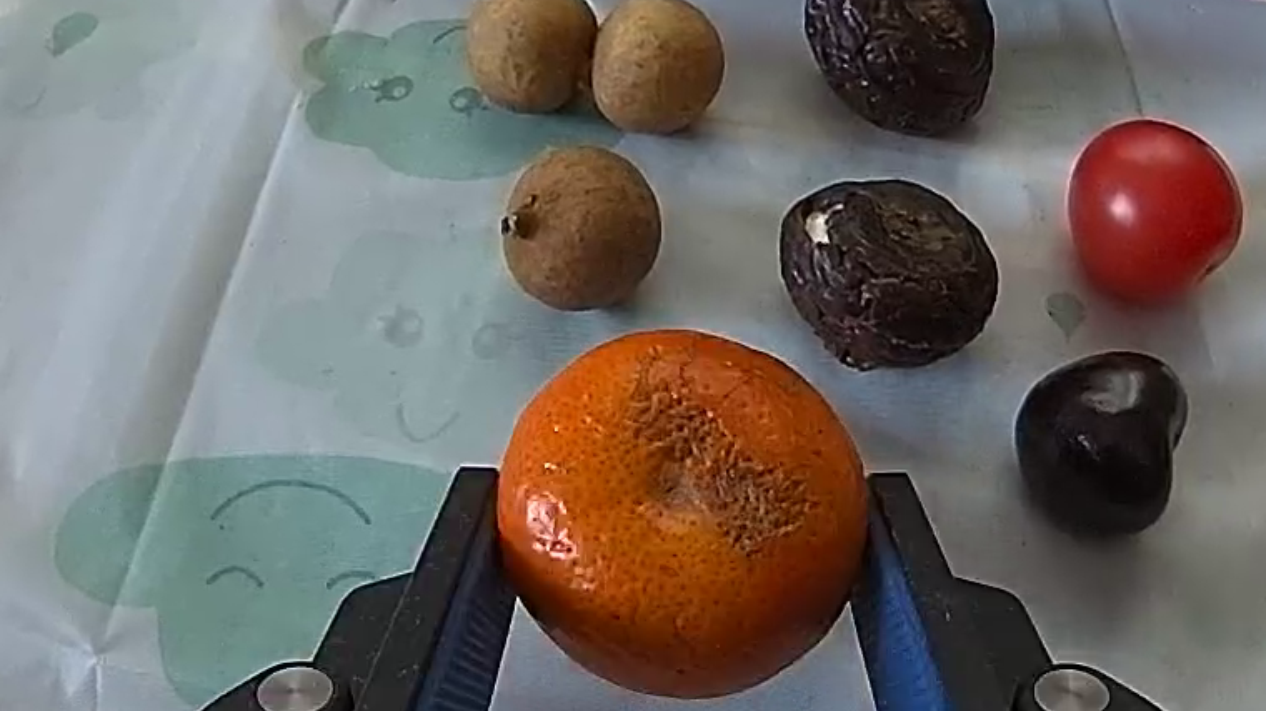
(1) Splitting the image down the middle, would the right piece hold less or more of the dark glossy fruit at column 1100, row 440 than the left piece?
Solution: more
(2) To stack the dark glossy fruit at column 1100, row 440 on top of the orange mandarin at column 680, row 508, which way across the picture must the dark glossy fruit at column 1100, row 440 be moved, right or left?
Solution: left
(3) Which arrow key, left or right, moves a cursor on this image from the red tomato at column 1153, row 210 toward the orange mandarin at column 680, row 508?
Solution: left
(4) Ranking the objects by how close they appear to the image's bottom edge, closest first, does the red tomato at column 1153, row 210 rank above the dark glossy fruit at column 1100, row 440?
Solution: no
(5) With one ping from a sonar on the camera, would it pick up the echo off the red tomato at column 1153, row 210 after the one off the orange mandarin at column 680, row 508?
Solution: yes
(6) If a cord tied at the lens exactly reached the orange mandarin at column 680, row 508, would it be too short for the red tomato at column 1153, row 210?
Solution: yes
